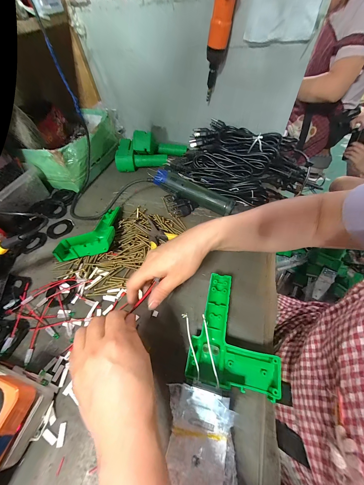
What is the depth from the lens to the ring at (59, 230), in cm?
46.4
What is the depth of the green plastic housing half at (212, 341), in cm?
28.5
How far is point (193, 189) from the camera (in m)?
0.424
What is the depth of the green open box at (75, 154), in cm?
57.1
